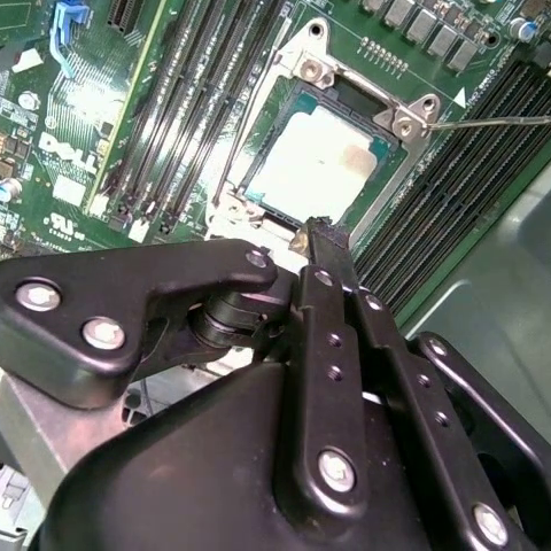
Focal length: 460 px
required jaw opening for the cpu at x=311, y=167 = 44 millimetres.
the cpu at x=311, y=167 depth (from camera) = 198 millimetres.
